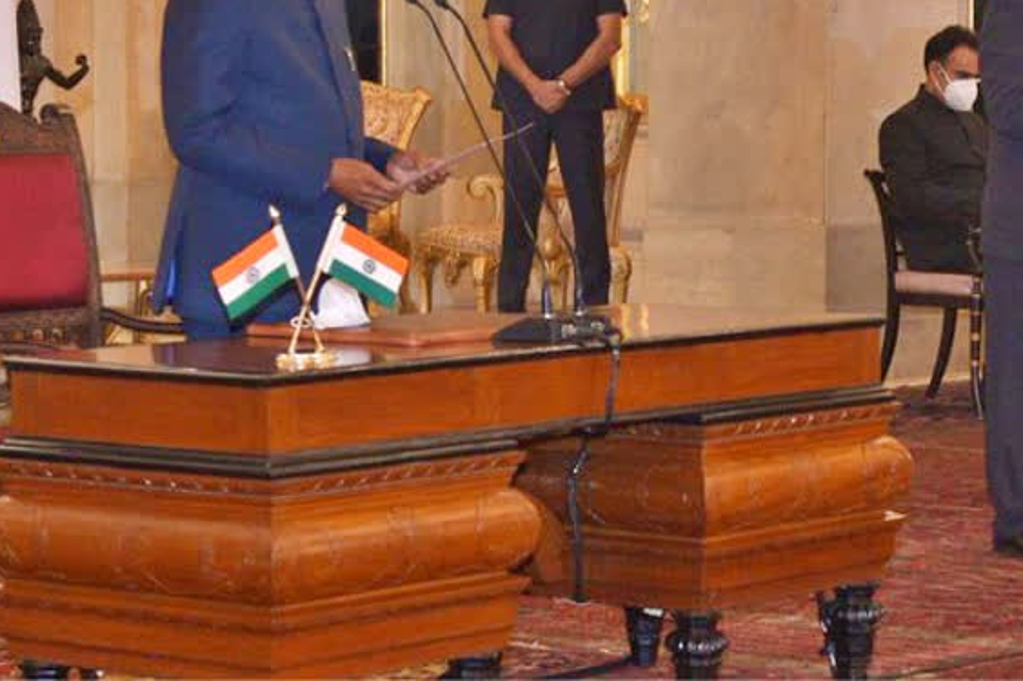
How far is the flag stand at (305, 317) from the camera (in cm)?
693.4
